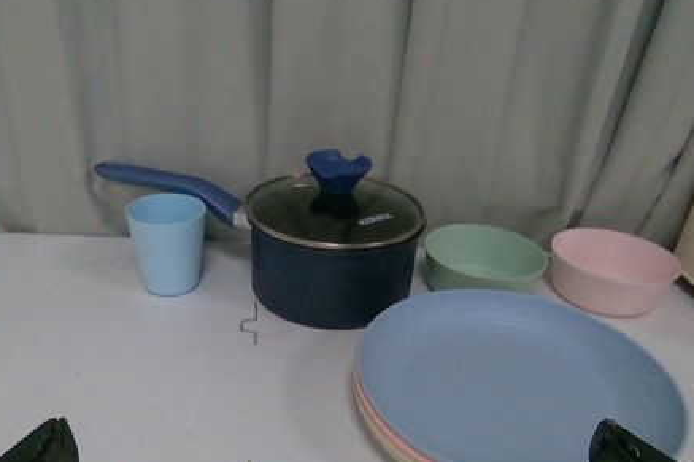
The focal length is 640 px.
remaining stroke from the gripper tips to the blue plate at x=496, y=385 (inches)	12.7
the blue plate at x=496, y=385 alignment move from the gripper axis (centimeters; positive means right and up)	(17.9, -24.7)
